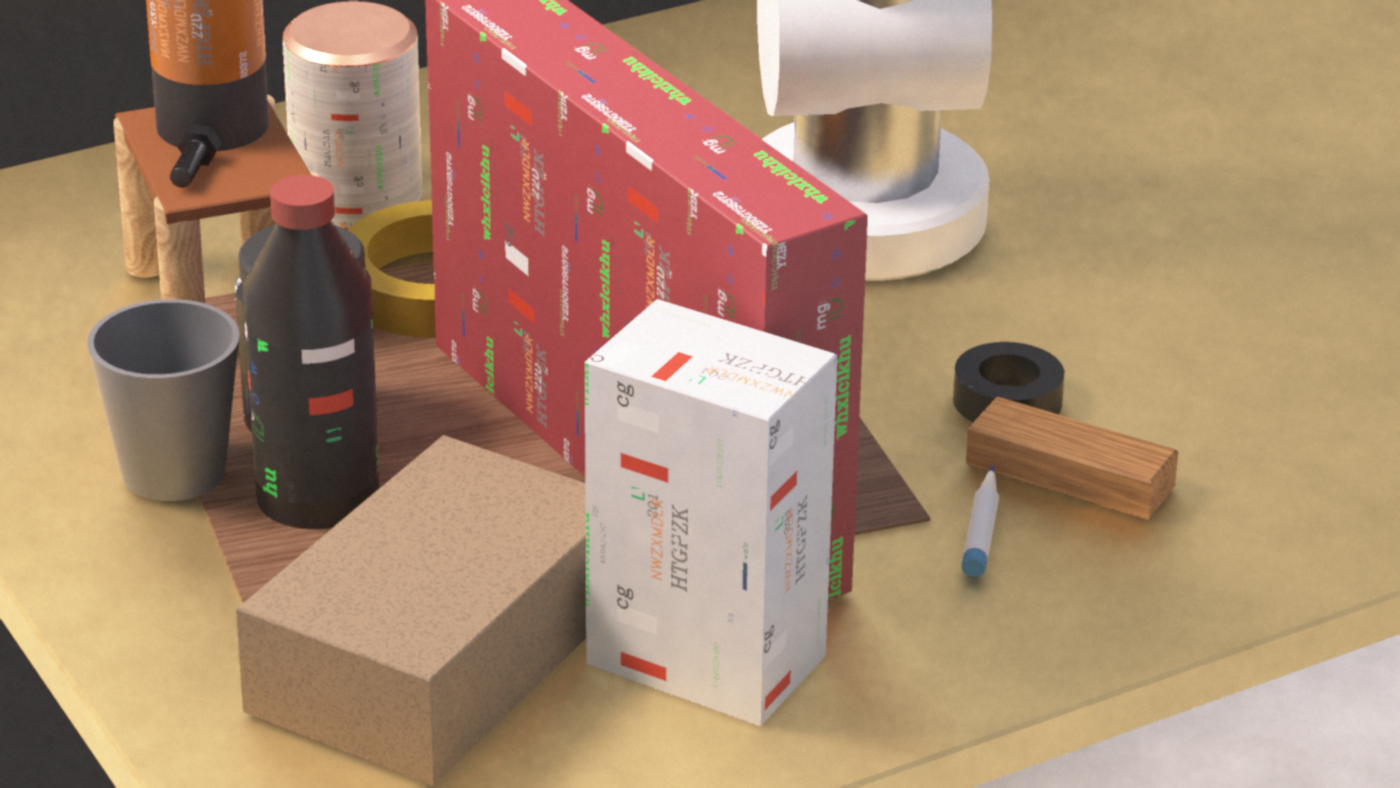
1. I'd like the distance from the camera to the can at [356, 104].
about 200 cm
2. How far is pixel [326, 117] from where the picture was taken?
about 201 cm
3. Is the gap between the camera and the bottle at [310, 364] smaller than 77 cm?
no
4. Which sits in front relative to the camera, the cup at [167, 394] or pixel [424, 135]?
the cup at [167, 394]
